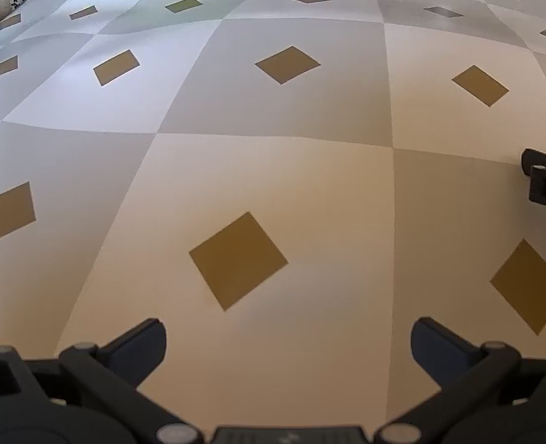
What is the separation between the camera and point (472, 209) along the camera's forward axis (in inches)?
8.32

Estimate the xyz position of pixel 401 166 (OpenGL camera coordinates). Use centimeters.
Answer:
(8.3, 3.6, -23.4)

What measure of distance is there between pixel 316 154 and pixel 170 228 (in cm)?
10.5

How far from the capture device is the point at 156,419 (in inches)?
2.49

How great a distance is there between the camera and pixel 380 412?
15.5cm

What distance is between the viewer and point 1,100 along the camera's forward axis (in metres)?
0.303

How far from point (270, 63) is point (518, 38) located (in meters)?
0.302

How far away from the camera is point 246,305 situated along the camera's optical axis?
191mm

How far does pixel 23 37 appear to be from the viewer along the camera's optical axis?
419 mm

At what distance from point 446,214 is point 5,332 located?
0.271 metres

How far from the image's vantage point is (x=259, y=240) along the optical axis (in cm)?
21.3

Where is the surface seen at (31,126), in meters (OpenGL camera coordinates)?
(-0.216, 0.086, -0.281)

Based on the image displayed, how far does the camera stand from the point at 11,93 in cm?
31.1

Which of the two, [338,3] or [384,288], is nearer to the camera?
[384,288]

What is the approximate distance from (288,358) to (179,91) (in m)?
0.232

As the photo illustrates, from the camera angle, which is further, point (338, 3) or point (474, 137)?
point (338, 3)

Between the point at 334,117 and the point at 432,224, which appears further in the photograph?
the point at 334,117
